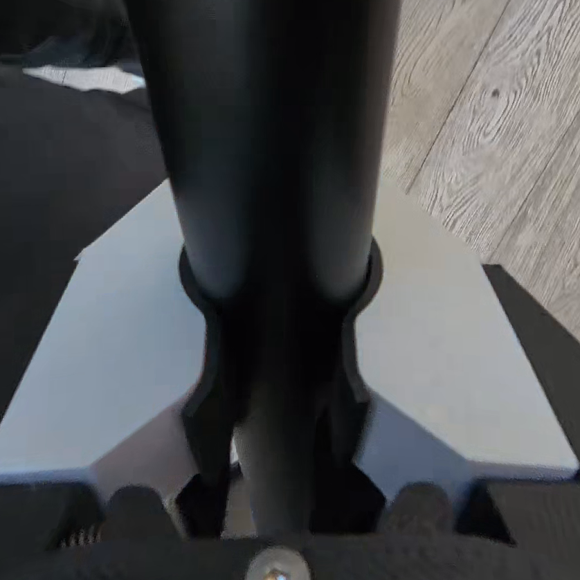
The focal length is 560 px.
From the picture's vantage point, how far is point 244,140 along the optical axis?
0.194ft

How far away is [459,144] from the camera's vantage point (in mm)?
850

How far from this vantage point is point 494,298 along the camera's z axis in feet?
0.29

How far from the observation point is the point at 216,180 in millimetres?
65

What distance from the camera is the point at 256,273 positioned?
0.249 feet
